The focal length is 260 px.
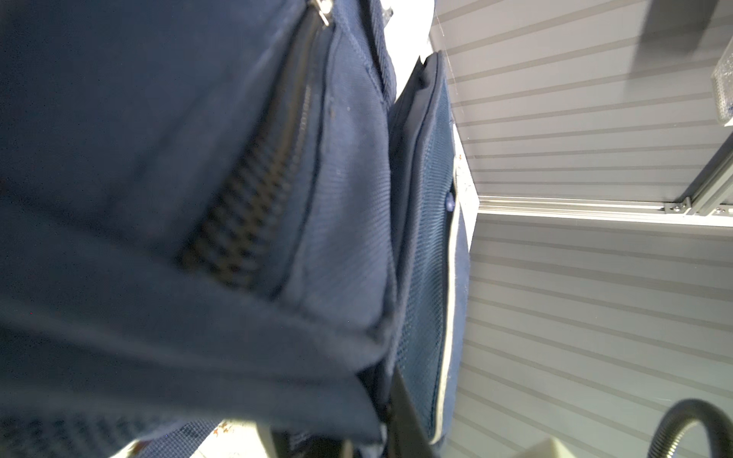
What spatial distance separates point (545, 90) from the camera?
0.461 metres

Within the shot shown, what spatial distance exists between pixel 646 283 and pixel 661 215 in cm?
15.6

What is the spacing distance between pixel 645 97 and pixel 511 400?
0.612 metres

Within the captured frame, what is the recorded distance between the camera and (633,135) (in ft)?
1.552

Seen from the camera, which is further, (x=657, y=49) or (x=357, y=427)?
(x=657, y=49)

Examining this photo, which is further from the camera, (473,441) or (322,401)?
(473,441)

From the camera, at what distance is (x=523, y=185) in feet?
2.271

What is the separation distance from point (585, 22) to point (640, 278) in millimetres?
526

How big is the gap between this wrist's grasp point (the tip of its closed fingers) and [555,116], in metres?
0.601

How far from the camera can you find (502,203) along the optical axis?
0.775 metres

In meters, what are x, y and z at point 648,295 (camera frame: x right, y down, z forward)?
(0.610, 0.136, 0.553)

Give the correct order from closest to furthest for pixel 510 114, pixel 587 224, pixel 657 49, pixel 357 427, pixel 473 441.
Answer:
pixel 357 427 → pixel 657 49 → pixel 510 114 → pixel 473 441 → pixel 587 224

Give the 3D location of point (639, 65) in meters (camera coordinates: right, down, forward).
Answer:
(0.410, -0.228, 0.384)

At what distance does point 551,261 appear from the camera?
67.4 centimetres

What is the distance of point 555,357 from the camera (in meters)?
0.588

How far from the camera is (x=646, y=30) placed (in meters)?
0.348

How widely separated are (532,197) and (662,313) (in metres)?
0.344

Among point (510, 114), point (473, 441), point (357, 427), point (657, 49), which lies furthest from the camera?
point (473, 441)

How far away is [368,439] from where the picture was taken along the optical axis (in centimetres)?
6.6

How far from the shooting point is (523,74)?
45.3 centimetres

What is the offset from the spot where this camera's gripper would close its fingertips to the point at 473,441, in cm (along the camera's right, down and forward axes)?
(25.0, 41.5, 50.4)

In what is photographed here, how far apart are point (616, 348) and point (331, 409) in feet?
2.454

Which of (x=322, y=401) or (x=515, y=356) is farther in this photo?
(x=515, y=356)

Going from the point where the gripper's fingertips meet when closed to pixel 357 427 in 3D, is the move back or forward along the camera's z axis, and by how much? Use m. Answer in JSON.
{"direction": "back", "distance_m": 0.029}

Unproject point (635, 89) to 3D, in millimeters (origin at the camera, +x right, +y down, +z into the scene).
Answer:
(433, -208, 411)

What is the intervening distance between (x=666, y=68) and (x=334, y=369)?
600 mm

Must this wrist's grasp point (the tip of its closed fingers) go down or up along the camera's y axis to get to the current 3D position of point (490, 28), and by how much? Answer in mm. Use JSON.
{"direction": "up", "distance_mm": 351}
